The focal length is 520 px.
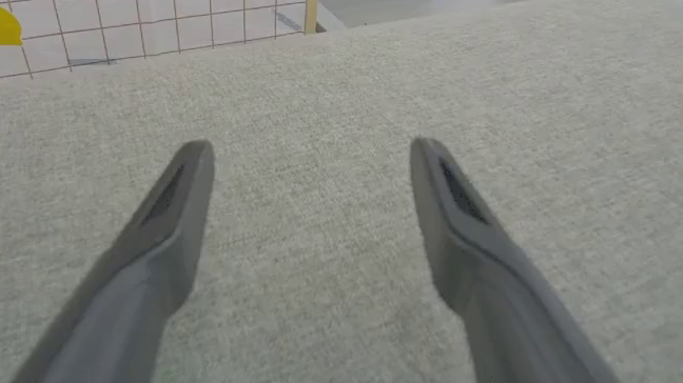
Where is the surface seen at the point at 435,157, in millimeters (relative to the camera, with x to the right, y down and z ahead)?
(19, -7, 109)

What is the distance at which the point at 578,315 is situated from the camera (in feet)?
0.392

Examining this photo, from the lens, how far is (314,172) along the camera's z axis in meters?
0.150

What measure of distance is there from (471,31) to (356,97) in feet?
0.285

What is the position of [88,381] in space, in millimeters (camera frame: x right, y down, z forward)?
(-31, 23, 63)

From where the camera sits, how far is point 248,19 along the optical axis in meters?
0.732

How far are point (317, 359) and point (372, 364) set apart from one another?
0.035ft

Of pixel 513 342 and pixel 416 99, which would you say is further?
pixel 416 99

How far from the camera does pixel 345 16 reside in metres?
1.025

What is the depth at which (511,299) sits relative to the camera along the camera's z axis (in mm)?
81

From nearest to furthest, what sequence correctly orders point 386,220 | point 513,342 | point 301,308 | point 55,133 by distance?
point 513,342, point 301,308, point 386,220, point 55,133

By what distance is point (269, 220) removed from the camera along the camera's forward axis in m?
0.133

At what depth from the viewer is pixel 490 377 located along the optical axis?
7.9 cm

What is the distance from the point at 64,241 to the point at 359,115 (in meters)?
0.100

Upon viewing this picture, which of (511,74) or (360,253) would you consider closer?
(360,253)

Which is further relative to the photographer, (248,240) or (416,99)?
(416,99)

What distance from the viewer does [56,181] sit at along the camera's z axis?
0.141 metres

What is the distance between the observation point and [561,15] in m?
0.262

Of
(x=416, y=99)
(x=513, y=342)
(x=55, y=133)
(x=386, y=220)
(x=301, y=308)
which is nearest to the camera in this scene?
(x=513, y=342)

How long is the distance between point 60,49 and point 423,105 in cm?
62.3

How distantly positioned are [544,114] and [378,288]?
10.1 cm

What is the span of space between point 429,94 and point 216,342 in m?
0.123

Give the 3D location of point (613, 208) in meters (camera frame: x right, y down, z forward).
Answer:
(0.073, 0.004, 0.147)
